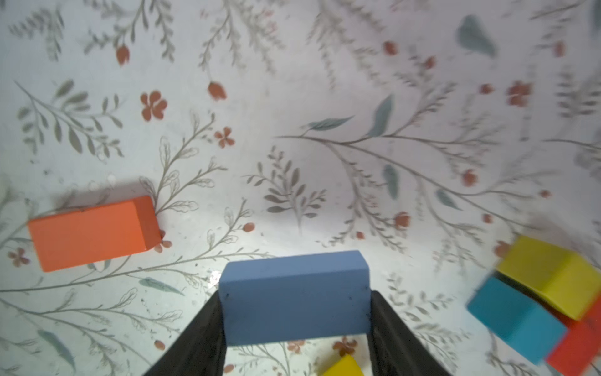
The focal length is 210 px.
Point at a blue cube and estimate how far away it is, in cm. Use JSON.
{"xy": [293, 298], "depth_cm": 8.3}
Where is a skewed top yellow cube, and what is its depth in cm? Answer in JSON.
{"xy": [545, 267], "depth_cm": 12.9}
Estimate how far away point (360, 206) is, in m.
0.142
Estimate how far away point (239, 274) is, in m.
0.085
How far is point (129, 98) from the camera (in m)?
0.127
